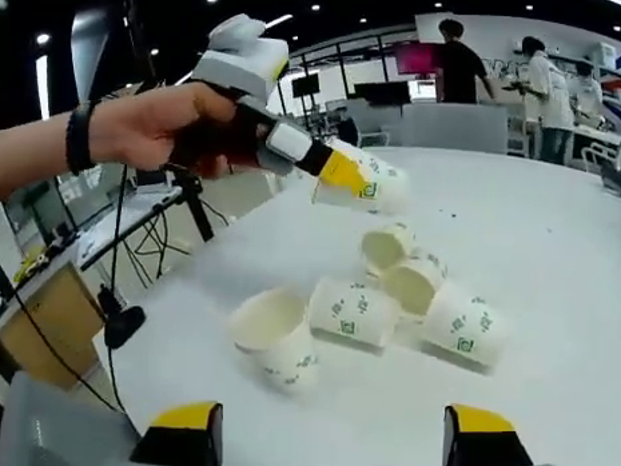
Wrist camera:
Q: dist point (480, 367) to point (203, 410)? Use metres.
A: roughly 0.255 m
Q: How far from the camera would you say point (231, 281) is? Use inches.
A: Point (231, 281) sits about 18.3 in away.
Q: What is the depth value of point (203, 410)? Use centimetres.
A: About 8.4 cm from the camera.
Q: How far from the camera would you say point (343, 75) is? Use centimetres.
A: About 481.1 cm from the camera.
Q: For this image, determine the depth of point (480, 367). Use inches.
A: I'd estimate 8.5 in.
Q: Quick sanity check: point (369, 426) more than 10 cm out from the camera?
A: yes
